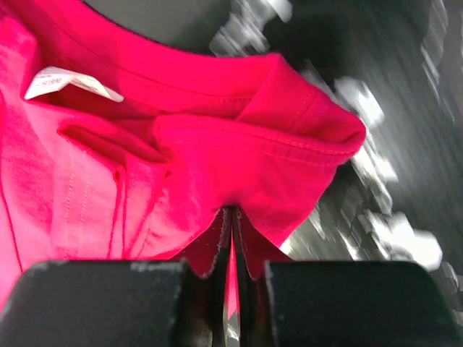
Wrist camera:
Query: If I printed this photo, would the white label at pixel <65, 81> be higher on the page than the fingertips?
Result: Yes
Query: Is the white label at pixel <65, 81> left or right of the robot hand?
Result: Left
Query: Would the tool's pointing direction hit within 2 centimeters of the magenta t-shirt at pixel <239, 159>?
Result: No
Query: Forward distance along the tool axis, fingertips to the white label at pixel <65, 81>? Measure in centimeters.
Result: 3.5 centimeters
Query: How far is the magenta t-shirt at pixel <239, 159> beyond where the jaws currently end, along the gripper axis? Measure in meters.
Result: 0.009 meters
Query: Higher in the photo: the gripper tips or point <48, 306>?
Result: The gripper tips
